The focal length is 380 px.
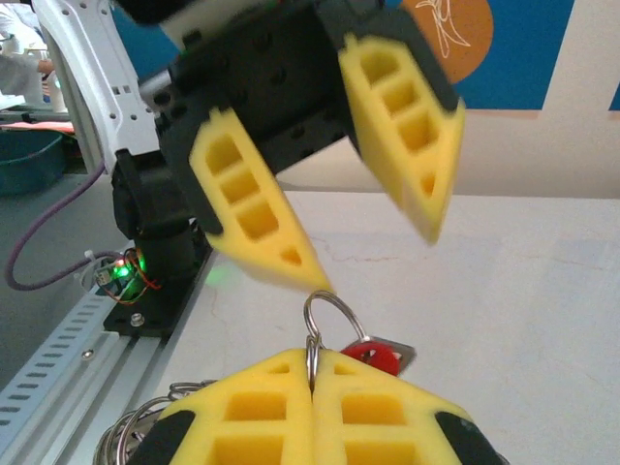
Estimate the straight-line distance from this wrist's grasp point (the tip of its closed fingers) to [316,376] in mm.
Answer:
18

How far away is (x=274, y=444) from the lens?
0.190ft

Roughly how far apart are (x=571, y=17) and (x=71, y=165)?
34.91 inches

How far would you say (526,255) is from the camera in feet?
1.594

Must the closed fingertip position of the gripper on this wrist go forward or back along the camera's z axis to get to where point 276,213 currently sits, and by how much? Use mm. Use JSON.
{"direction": "forward", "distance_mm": 18}

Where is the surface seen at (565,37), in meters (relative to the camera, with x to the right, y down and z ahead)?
(0.393, -0.299, 0.577)

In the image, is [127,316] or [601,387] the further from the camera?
[127,316]

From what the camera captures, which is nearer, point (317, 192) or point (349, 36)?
point (349, 36)

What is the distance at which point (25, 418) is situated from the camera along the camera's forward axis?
0.975 ft

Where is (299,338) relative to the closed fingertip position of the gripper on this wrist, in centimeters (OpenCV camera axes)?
(-0.9, 6.9, 27.3)

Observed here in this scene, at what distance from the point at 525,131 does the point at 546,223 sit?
7.34 inches

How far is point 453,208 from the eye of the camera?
598 mm

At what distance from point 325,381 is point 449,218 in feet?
1.773

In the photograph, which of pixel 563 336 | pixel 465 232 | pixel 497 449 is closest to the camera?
pixel 497 449

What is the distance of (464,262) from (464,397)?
0.665 feet

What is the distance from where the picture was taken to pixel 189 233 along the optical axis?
0.419 metres

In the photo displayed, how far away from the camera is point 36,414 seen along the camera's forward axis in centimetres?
30.0

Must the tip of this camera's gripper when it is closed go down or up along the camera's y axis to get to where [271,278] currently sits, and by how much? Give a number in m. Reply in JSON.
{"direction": "up", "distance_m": 0.020}

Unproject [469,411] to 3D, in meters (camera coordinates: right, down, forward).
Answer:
(0.128, 0.142, 0.300)

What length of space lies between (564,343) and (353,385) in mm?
379

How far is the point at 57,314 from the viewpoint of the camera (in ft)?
1.313

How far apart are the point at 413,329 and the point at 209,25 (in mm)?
328

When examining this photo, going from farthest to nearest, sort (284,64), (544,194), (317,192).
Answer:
(544,194), (317,192), (284,64)

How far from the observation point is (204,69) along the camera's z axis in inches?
4.99

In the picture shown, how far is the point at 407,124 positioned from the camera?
0.112 meters

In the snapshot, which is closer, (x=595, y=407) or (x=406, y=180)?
(x=406, y=180)

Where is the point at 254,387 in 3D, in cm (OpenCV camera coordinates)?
(-1.0, 2.9, 7.2)
